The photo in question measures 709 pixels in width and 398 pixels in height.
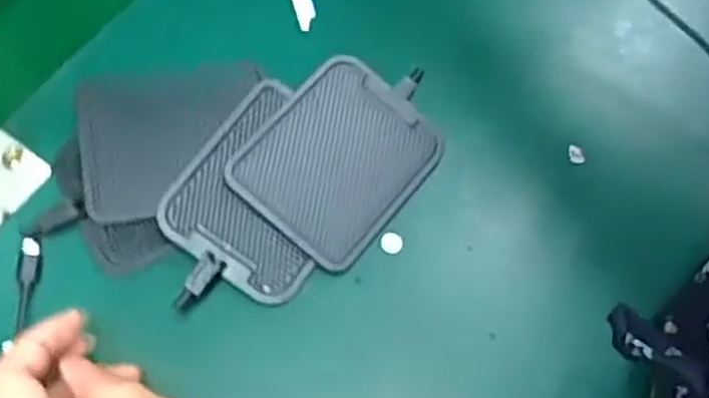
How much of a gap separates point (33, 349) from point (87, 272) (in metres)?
0.076

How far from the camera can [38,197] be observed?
1.273 feet

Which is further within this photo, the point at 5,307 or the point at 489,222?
the point at 489,222

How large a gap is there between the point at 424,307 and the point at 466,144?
4.39 inches

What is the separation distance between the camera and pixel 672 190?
17.55 inches

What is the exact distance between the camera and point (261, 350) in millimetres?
377

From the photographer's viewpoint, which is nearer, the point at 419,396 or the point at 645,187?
the point at 419,396

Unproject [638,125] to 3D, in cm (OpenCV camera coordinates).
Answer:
(16.6, -4.3, 46.0)

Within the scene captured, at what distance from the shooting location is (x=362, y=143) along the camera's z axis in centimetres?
41.1

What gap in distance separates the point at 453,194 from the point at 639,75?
13.3 cm

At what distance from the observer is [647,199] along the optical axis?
44.5cm

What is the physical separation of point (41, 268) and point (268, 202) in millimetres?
114

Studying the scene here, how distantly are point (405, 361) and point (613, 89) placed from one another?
0.208 metres

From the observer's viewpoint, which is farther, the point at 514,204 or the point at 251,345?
the point at 514,204

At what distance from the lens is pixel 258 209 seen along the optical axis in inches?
15.32

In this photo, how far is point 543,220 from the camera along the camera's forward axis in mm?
437

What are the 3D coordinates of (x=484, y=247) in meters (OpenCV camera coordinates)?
(0.070, 0.026, 0.422)

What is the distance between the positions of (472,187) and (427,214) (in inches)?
1.31

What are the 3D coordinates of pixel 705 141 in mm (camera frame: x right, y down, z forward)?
(202, -33, 452)

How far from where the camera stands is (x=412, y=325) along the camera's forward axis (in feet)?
1.272

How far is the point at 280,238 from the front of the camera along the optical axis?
0.388 m
